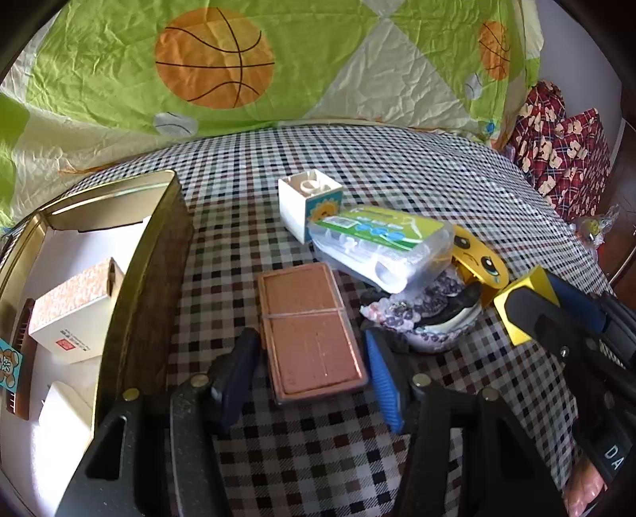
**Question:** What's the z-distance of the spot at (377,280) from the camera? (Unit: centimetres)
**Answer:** 11.1cm.

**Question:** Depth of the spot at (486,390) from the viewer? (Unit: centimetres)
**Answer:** 6.1cm.

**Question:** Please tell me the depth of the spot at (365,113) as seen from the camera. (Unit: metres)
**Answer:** 0.334m.

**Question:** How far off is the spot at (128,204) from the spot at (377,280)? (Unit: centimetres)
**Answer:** 19.7cm.

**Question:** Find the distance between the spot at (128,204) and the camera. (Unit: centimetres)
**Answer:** 15.4cm.

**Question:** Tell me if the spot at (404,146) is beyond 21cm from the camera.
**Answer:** Yes.

